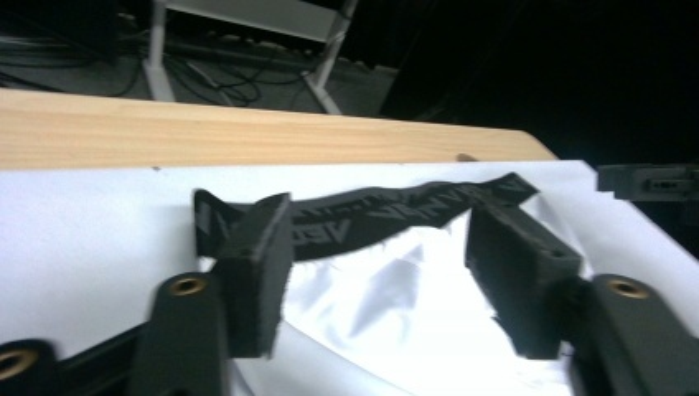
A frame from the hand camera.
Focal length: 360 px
How far from the point at (449, 38) is the point at (145, 221)?
(A) 3.4 feet
(B) 4.9 feet
(C) 2.4 feet
-> B
Need depth of the point at (145, 221) from the camera.
(A) 0.6 feet
(B) 0.9 feet
(C) 1.3 feet
(D) 0.4 feet
-> A
What's the distance from my viewpoint to the point at (520, 75)?
(A) 6.5 feet
(B) 10.4 feet
(C) 4.1 feet
(D) 2.6 feet
-> C
Check if the point at (170, 28) is closer to camera than the point at (140, 83).
(A) Yes
(B) No
-> B
Which is further into the scene, the point at (569, 175) or the point at (449, 38)?
(A) the point at (449, 38)
(B) the point at (569, 175)
-> A
For this image, determine the depth of the point at (226, 121).
(A) 1.4 feet
(B) 1.0 feet
-> B
